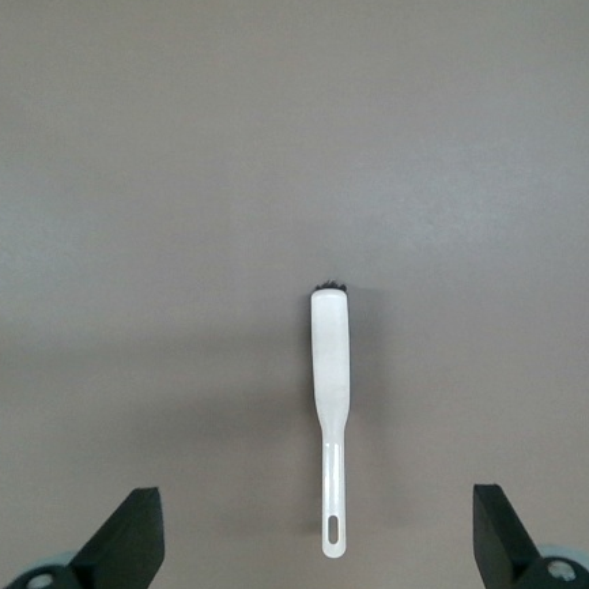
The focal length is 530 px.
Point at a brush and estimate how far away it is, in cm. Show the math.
Location: (332, 369)
Edge pixels: (328, 286), (338, 556)
Apparent span = sqrt((338 - 328)^2 + (556 - 286)^2) = 270 px
Physical span: about 28.4 cm
Distance from the camera = focal length * physical span / apparent span = 530 * 28.4 / 270 = 55.7 cm
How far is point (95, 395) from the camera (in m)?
0.61
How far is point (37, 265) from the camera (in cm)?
60.4
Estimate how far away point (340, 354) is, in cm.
55.9
